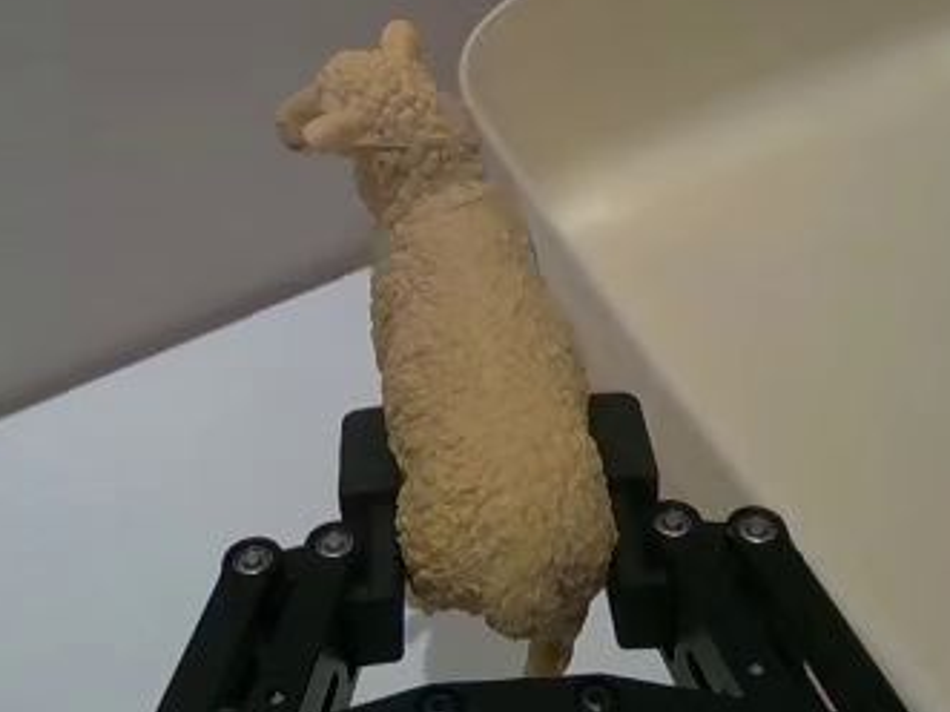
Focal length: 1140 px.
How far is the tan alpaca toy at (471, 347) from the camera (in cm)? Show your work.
True size ≈ 2.8 cm
Endpoints: (378, 374), (564, 322)
Apparent size = √((564 − 378)² + (374 − 322)²) = 193 px
Depth = focal length × true size ÷ apparent size = 1140 × 2.8 ÷ 193 = 16.5 cm
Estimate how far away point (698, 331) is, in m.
0.336
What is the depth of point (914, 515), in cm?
28.2
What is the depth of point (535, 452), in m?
0.153
